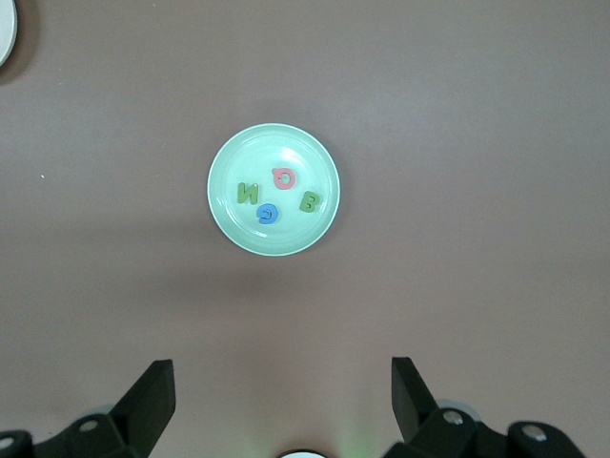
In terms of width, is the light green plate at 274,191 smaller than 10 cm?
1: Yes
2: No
2: No

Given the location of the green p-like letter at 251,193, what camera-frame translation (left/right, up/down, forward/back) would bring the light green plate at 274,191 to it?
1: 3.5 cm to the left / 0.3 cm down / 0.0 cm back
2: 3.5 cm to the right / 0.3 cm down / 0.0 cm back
1: 3.5 cm to the left / 0.3 cm down / 0.0 cm back

